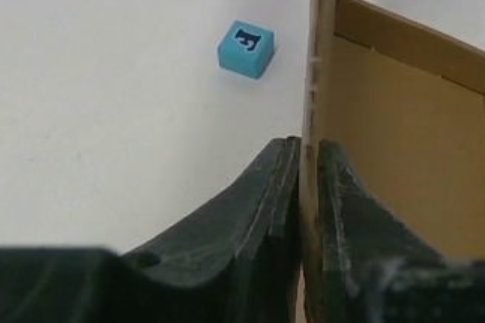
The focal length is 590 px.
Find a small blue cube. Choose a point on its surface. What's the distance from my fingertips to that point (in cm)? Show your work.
Where the fingertips would meet: at (309, 148), depth ≈ 15.0 cm
Small blue cube: at (247, 48), depth ≈ 38.7 cm
Ahead = object depth − fingertip depth = 38.7 − 15.0 = 23.7 cm
Right of the fingertips ≈ -4.8 cm
Down from the fingertips ≈ -3.9 cm
Total distance = √(ahead² + right² + down²) = √(23.7² + (-4.8)² + (-3.9)²) = 24.5 cm
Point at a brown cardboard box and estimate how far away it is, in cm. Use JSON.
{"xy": [422, 108], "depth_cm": 35.9}
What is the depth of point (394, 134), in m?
0.34
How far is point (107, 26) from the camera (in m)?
0.41
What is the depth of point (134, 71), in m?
0.39
